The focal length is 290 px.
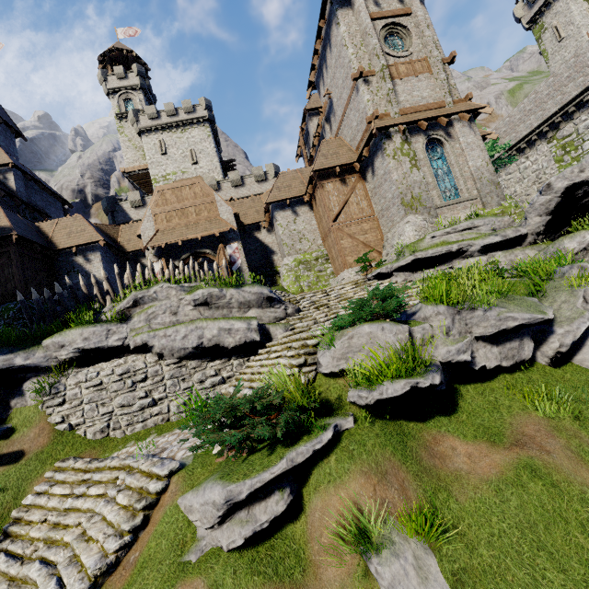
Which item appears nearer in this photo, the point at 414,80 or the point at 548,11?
the point at 414,80

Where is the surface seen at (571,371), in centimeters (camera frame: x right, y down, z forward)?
(651, 180, 691)

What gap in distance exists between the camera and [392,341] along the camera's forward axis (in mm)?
6055

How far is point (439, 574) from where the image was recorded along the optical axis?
169 inches

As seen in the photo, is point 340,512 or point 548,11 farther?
point 548,11

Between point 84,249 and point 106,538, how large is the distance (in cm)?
1906

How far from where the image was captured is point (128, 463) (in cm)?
763

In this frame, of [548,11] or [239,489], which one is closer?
[239,489]

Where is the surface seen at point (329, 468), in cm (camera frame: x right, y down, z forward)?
(63, 319, 539)

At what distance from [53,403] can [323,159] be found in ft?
60.6

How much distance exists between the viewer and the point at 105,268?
65.1 ft

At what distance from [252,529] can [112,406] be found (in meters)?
8.05

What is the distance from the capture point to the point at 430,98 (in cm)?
1703

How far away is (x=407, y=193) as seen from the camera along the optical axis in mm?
15930

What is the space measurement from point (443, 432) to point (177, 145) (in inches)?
1896

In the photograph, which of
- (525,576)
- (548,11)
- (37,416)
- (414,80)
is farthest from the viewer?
(548,11)

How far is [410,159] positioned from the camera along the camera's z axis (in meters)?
16.0

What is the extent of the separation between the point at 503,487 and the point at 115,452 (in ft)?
34.3

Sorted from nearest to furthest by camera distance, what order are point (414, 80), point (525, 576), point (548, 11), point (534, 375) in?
1. point (525, 576)
2. point (534, 375)
3. point (414, 80)
4. point (548, 11)

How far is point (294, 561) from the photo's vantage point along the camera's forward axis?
4.71m

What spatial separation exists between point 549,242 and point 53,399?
2068 cm

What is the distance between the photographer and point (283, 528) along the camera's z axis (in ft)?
16.6

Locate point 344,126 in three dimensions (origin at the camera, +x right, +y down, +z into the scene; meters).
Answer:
(3.44, -11.53, 20.22)
